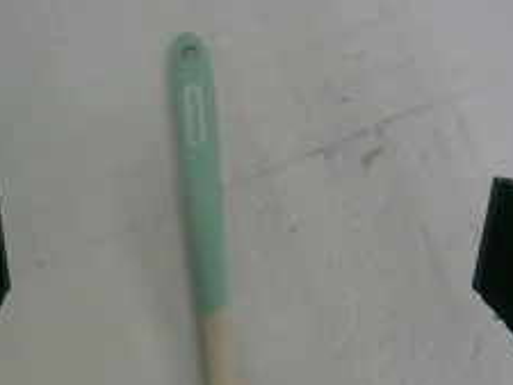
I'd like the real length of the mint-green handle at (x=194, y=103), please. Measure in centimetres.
I'd guess 10.9 centimetres.
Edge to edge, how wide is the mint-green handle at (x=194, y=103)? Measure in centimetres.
Close to 1.4 centimetres.
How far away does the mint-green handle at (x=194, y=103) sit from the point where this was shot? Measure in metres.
Looks like 0.196 metres.
